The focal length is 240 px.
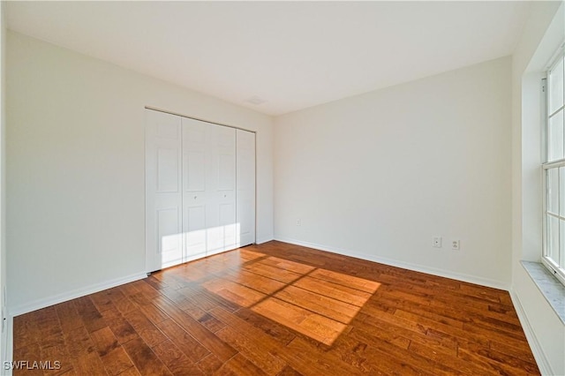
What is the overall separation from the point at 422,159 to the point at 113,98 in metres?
3.66

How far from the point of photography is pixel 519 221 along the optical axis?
2.08 m

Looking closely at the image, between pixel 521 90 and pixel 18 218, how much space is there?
4.45 metres

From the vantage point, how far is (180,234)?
10.8 feet

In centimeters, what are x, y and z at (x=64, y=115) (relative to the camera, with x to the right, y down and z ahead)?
(-210, -70, 228)

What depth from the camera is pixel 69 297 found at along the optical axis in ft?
7.54

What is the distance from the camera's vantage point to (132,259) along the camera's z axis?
9.04 feet

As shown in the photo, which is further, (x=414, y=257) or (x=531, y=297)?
(x=414, y=257)

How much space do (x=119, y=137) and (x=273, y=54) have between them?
190 centimetres

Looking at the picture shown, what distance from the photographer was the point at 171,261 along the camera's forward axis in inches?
125

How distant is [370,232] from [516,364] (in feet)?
6.59

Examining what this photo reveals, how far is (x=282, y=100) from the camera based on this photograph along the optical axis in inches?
146

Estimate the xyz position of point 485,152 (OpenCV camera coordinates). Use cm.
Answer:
(218, -38, 255)

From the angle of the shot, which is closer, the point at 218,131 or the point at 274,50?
the point at 274,50

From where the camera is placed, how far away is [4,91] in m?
1.92

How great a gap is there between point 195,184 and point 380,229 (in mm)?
2702

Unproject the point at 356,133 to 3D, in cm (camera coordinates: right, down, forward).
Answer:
(110, -81, 353)

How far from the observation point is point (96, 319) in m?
1.97

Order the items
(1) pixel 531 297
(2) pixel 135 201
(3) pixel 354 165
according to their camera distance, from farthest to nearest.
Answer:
(3) pixel 354 165 > (2) pixel 135 201 > (1) pixel 531 297

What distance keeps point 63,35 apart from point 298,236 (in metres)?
3.85

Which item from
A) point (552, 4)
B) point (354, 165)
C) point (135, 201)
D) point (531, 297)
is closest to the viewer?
point (552, 4)

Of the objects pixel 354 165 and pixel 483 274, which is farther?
pixel 354 165

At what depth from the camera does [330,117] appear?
150 inches
